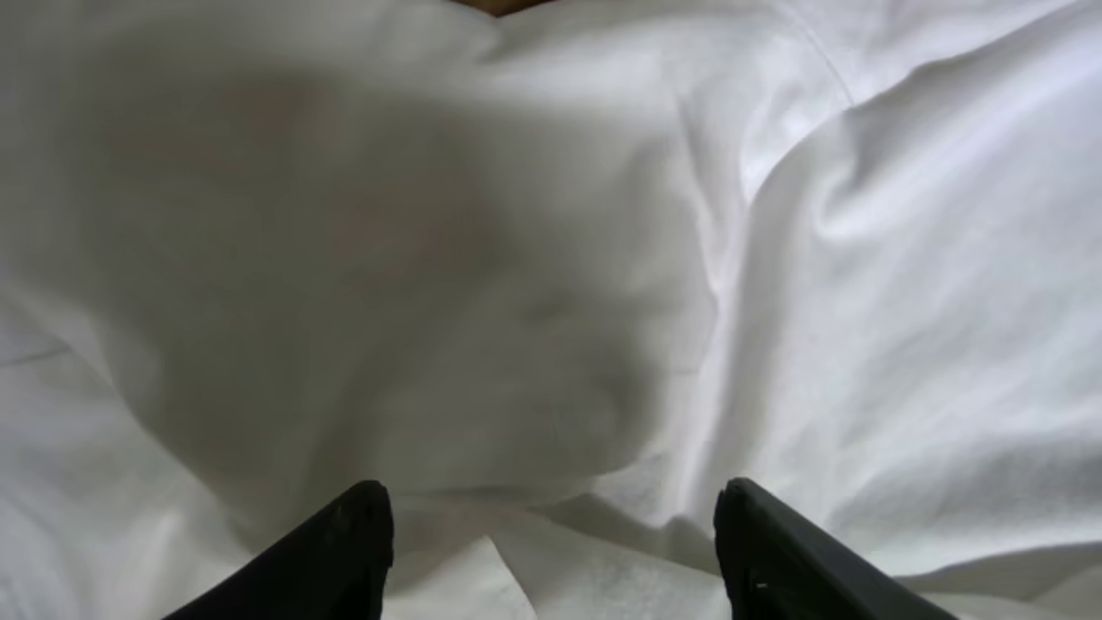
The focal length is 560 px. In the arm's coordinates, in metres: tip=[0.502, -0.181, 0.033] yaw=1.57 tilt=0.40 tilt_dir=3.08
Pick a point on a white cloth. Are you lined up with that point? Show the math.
White cloth: pixel (450, 252)
Going straight down, the gripper lands at: (545, 444)
Offset right in the picture ≈ -0.022 m
Offset up in the picture ≈ 0.045 m
Picture right, in the arm's axes = (cos(yaw), sin(yaw)) = (cos(1.57), sin(1.57)) = (0.001, 1.000)
Picture up, in the arm's axes = (-sin(yaw), cos(yaw)) = (-1.000, 0.001)
Move = offset right · picture right + offset up · picture up = -0.022 · (0.001, 1.000) + 0.045 · (-1.000, 0.001) = (-0.045, -0.022) m
Target = tip + move = (0.502, -0.181) + (-0.045, -0.022) = (0.457, -0.203) m
Length of the move = √((-0.045)² + (-0.022)²) = 0.050 m
Lined up (within 0.02 m)? 0.050 ≥ 0.02, so no
